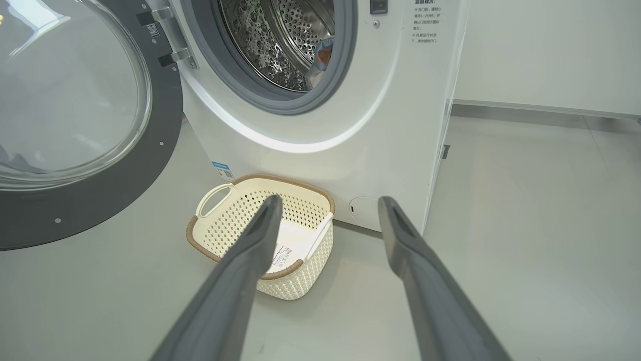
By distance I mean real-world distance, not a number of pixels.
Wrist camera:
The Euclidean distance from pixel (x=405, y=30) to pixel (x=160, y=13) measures 42.5 cm.
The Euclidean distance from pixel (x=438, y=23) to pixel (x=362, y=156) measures 21.9 cm.
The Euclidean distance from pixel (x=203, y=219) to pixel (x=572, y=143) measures 111.5 cm.
